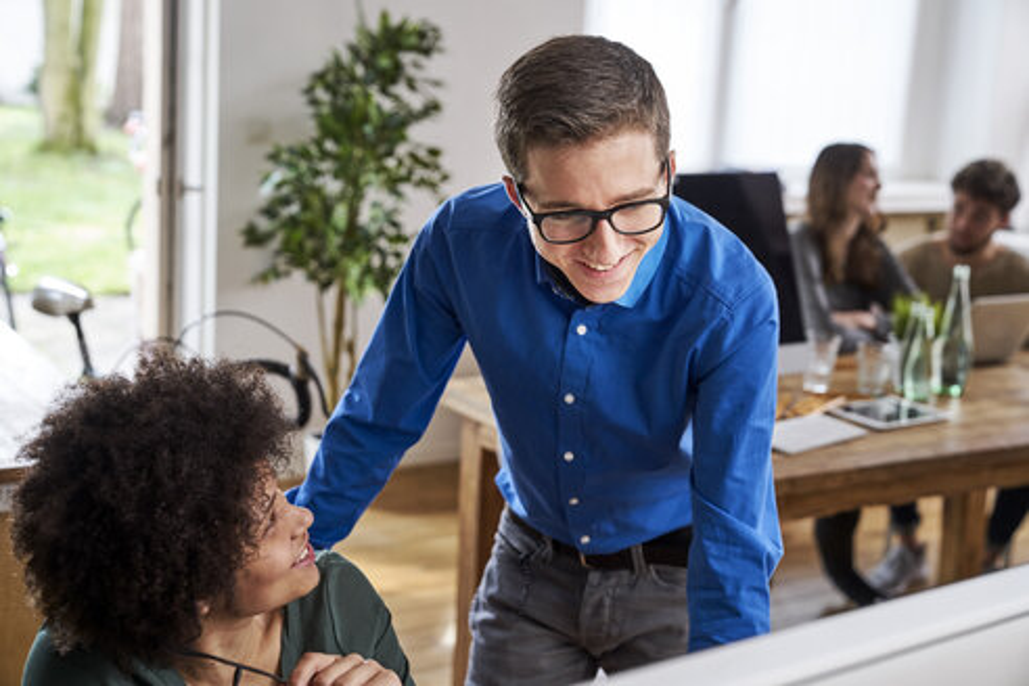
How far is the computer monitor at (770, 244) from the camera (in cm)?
262.7
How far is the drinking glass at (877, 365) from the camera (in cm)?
284.2
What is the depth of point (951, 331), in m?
2.873
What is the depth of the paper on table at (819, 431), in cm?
246.7
